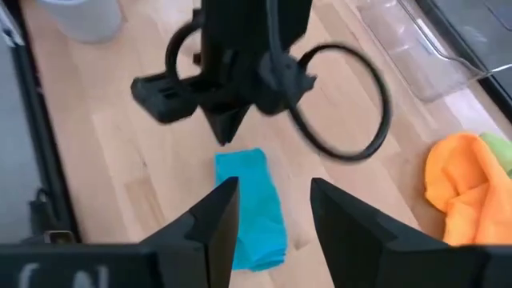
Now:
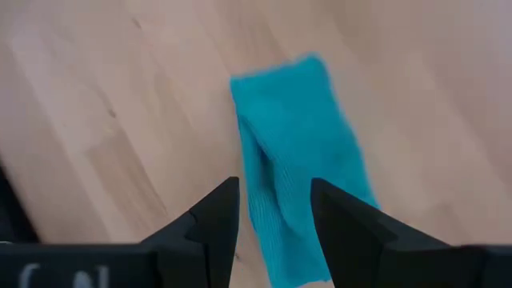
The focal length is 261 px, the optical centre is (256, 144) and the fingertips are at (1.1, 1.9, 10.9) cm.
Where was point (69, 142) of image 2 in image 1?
[115, 176]
